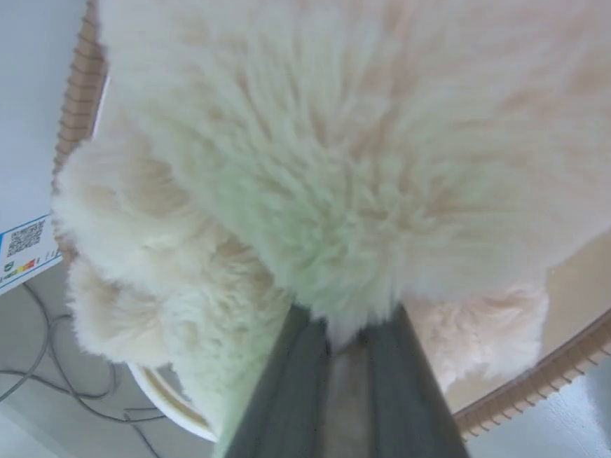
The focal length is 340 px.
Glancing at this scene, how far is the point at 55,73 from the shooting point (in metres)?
0.229

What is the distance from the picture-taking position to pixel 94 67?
165 millimetres

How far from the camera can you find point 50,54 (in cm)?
21.6

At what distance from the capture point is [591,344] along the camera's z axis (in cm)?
11.5

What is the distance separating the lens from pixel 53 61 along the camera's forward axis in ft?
0.726

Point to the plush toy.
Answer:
[366,127]

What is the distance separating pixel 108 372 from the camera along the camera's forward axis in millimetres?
520

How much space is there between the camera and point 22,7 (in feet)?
0.602

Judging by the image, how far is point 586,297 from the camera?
11.8cm
